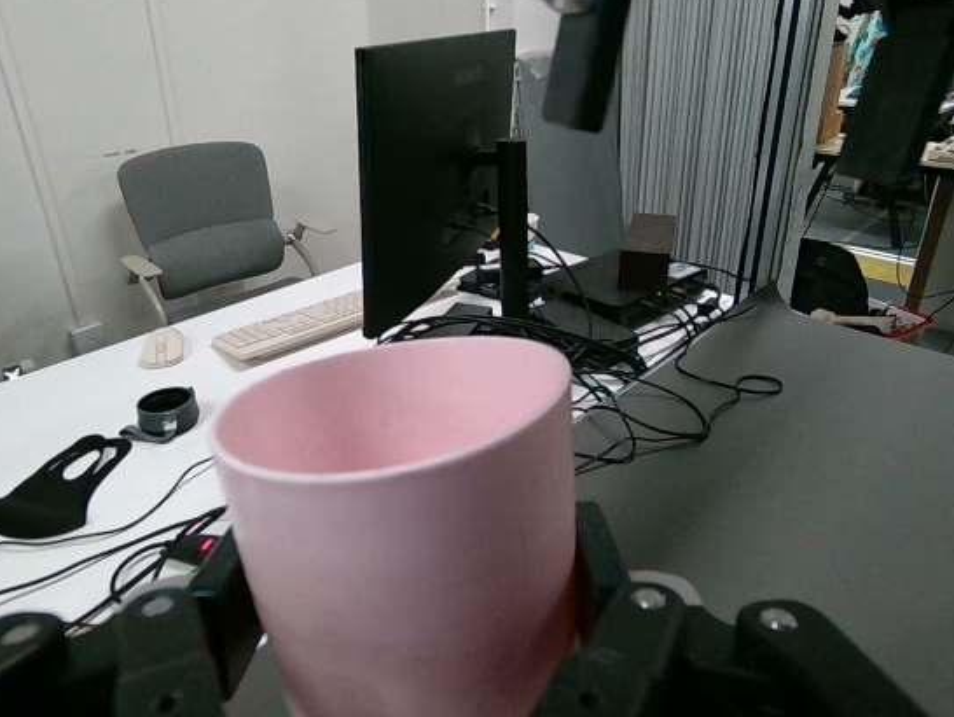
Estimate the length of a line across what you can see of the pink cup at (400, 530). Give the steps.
True size ≈ 5.7 cm
Endpoints: (236, 537), (573, 523)
Apparent size = √((573 - 236)² + (537 - 523)²) = 337 px
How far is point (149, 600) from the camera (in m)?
0.11
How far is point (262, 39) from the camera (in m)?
2.27
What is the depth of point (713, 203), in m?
2.36
